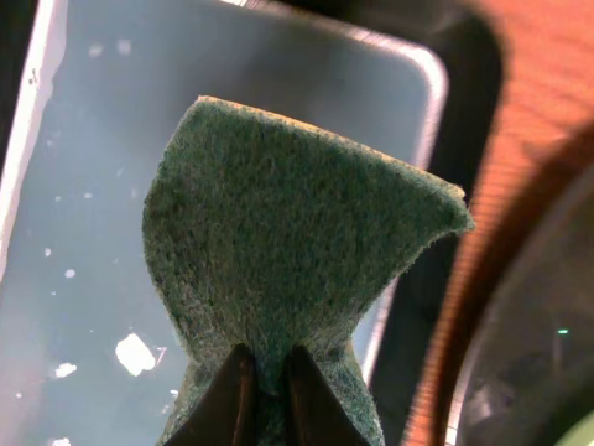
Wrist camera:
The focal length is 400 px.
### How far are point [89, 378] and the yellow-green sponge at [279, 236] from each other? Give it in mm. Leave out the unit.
140

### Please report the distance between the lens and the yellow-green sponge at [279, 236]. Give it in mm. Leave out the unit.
88

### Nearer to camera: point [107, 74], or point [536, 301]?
point [107, 74]

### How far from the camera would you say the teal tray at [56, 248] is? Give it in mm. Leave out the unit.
165

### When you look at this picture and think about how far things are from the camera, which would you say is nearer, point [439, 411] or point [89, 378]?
point [89, 378]

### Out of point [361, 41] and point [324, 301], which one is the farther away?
point [361, 41]

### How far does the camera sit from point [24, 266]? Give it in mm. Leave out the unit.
163

